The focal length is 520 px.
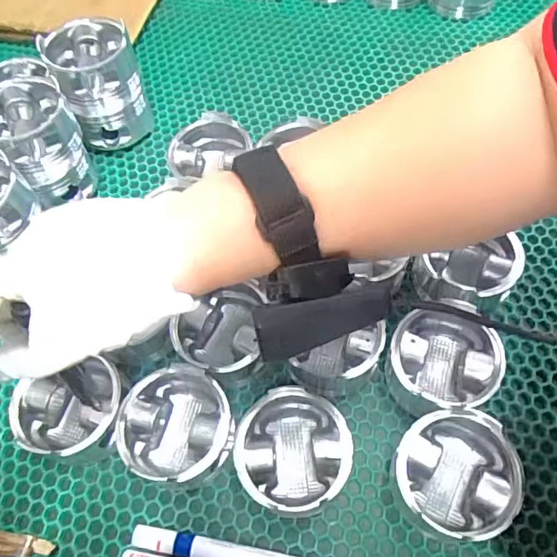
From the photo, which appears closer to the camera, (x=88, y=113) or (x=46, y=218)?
(x=46, y=218)

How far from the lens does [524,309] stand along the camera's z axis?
43.0 cm

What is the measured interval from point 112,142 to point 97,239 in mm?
316

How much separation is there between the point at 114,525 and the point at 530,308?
0.366m

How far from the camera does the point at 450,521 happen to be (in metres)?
0.350

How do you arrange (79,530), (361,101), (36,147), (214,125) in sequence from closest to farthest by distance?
(79,530) → (36,147) → (214,125) → (361,101)

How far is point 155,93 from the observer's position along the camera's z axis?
1.952 feet

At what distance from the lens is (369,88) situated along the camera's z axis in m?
0.577

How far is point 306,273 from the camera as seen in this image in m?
0.253

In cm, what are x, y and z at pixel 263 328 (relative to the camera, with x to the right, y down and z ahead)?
(-0.7, 2.5, 25.9)

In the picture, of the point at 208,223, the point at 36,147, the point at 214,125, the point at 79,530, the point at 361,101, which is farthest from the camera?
the point at 361,101

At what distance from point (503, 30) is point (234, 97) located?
334mm

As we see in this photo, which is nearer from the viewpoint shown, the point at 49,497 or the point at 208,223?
the point at 208,223

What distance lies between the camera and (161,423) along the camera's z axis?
0.380m

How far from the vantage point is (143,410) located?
37.0 centimetres

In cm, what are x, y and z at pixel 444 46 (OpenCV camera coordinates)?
(19.1, -26.6, 59.7)

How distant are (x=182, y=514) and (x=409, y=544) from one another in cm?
16.0

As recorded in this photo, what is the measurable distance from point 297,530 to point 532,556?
159 millimetres

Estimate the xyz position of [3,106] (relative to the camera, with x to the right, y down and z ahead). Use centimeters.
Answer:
(-24.6, -15.4, 47.0)

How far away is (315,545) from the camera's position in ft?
1.178

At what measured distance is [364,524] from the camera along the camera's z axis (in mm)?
363

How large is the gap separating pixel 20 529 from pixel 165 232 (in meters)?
0.269

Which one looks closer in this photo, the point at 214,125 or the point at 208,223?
the point at 208,223
